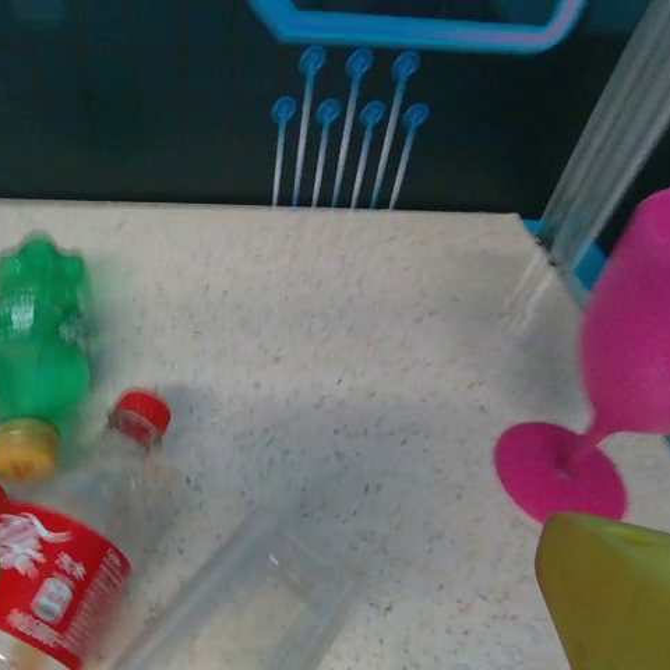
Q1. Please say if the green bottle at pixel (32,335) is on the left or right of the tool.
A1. left

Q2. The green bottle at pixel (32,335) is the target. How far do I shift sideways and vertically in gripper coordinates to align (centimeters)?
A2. 12.2 to the left, 5.3 down

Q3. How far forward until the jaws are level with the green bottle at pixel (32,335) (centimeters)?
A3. 19.2

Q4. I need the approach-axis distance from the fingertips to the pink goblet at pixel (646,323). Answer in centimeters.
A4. 12.1

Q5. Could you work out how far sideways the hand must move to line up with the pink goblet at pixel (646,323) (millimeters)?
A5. 147 to the right

